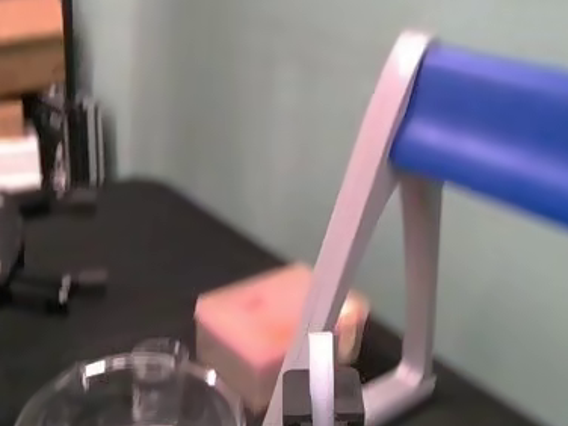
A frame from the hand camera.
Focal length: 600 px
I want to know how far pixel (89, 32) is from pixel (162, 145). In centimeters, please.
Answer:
That's roughly 52.3cm.
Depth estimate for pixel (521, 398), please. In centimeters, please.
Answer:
78.6cm from the camera.
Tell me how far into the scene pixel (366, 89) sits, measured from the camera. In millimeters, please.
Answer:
I'd estimate 894mm.
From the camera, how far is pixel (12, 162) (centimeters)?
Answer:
I'd estimate 164.7cm.
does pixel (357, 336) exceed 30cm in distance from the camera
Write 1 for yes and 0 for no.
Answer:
1
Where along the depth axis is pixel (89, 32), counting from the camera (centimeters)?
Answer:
It's about 173.8cm away.
